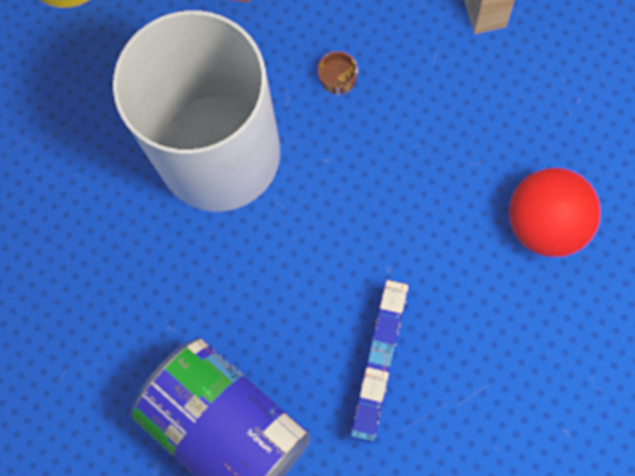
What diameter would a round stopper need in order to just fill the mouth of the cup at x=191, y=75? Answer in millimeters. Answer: 96
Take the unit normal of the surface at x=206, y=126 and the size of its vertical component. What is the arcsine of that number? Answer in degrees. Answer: 90
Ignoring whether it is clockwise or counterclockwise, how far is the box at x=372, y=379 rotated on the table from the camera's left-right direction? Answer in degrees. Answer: 76
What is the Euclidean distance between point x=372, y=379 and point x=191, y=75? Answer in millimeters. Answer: 265
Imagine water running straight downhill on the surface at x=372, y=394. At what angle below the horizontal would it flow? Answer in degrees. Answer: 0
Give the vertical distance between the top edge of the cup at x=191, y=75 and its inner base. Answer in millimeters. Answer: 148
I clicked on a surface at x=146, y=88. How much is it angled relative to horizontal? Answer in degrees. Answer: 90
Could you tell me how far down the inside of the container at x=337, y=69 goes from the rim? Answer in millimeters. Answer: 13
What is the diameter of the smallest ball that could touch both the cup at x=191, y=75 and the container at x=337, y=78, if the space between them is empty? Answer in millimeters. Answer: 49
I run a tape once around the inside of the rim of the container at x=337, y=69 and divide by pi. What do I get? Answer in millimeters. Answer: 28
